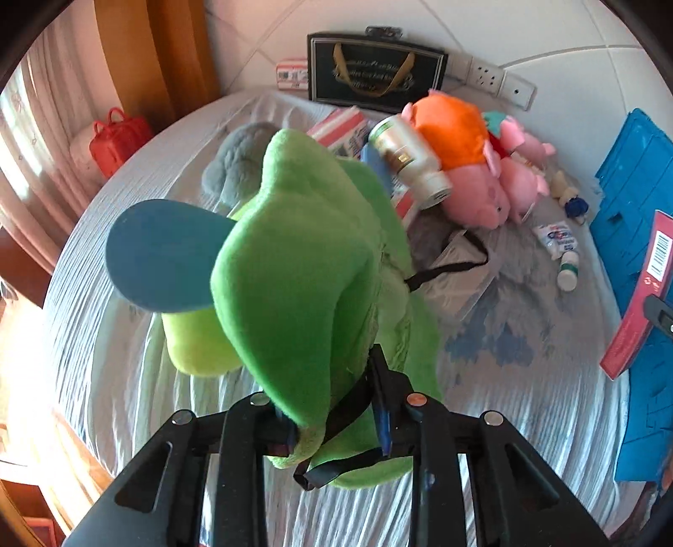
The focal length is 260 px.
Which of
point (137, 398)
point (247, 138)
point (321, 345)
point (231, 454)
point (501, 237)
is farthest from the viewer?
point (501, 237)

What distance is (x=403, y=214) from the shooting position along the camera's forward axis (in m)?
0.245

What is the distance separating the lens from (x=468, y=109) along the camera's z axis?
0.233 metres

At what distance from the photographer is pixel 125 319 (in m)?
0.232

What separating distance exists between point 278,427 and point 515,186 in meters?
0.369

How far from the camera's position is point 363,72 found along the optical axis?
0.375 metres

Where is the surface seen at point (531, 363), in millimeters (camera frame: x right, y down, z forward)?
(219, 88, 217)

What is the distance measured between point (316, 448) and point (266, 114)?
0.575 metres

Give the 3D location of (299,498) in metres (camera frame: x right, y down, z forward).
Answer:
(-0.030, 0.181, 0.162)

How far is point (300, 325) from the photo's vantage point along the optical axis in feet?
0.236

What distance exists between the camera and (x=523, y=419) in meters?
0.188

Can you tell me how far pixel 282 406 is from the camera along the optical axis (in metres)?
0.071

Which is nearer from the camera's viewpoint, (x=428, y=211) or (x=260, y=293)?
(x=260, y=293)

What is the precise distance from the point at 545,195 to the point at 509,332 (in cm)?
20.4

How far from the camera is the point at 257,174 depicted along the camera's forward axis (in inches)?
11.16

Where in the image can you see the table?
[105, 295]

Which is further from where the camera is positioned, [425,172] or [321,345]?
[425,172]

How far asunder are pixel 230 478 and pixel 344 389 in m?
0.058
